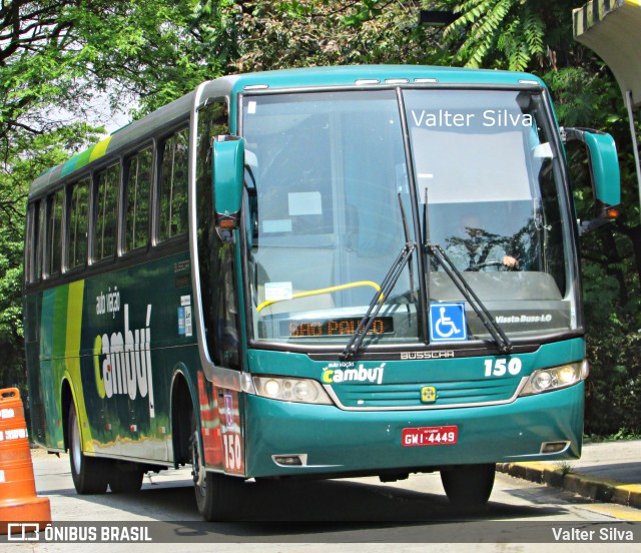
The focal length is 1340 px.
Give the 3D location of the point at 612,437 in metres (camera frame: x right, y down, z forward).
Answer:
(4.12, 2.27, 18.94)

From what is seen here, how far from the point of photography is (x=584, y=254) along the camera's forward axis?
17359 mm

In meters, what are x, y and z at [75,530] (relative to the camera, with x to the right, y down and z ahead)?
(-2.00, 2.08, 10.99)

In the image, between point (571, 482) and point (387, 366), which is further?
point (571, 482)

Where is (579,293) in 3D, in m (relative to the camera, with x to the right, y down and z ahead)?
(1.89, 0.12, 9.81)

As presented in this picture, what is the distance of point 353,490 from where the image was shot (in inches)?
550

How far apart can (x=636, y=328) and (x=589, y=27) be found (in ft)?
28.0

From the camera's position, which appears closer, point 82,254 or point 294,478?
point 294,478

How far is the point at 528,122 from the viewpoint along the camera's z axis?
399 inches

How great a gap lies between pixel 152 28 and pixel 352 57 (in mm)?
8645

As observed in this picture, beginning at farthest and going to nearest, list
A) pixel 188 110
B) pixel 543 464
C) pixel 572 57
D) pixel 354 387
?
pixel 572 57, pixel 543 464, pixel 188 110, pixel 354 387

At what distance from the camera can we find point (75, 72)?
2753 cm

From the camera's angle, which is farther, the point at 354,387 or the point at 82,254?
the point at 82,254

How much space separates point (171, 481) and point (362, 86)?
8.97 meters

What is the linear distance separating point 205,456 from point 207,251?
1.63 metres

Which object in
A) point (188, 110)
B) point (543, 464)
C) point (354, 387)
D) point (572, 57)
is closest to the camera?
point (354, 387)

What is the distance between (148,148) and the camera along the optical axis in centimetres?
1245

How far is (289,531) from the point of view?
32.9 feet

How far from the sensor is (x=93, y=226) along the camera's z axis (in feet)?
47.5

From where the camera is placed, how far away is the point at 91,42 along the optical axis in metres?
28.3

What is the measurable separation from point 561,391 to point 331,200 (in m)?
2.14

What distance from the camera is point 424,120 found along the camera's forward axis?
32.7 feet

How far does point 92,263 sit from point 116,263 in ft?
3.55
